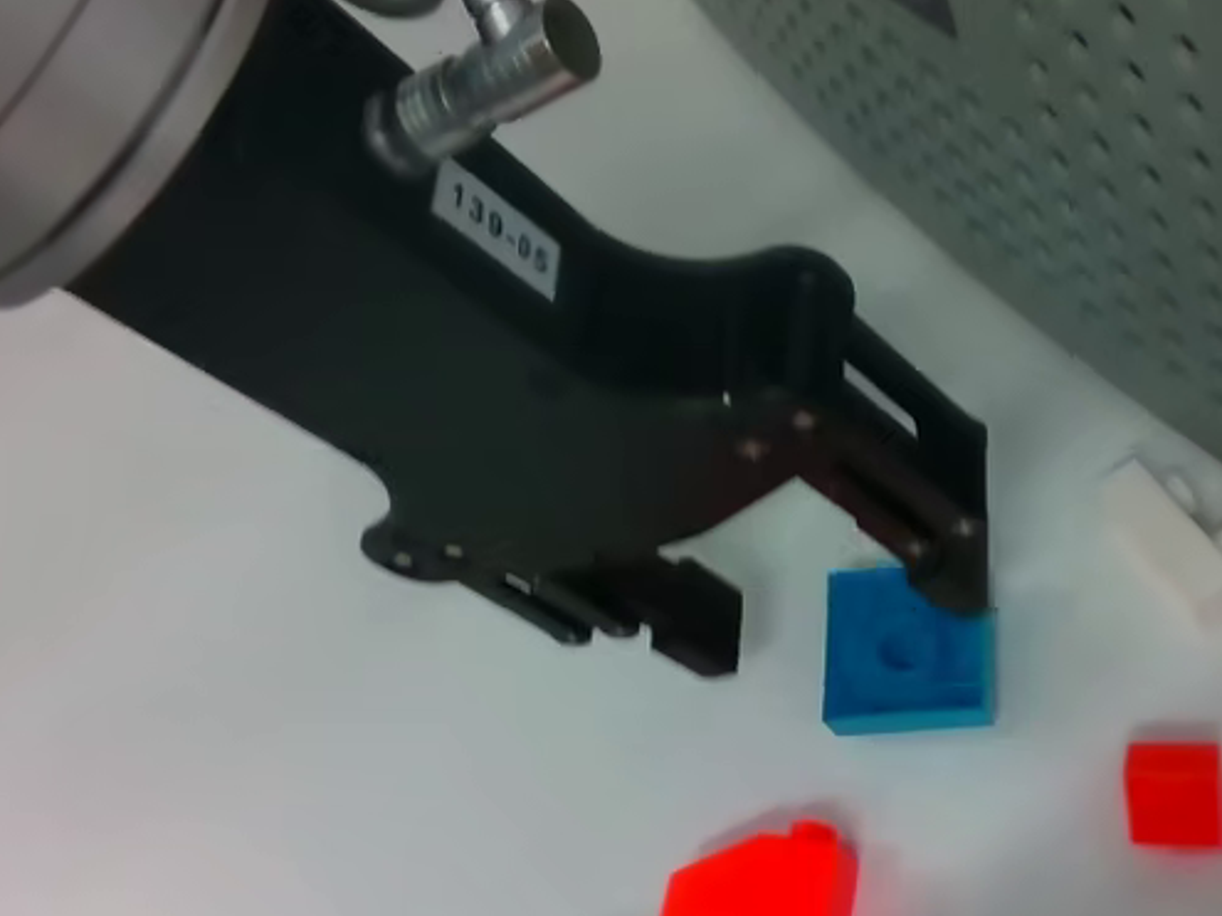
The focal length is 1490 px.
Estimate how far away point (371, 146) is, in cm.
18.1
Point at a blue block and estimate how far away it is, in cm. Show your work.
Pixel: (907, 650)
Endpoints: (825, 649), (993, 649)
Apparent span = 993 - 825 = 168 px
Physical span ≈ 3.3 cm
Depth = focal length · physical span / apparent span = 1490 · 3.3 / 168 = 29.3 cm
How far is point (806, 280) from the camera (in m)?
0.223
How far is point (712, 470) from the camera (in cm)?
22.5
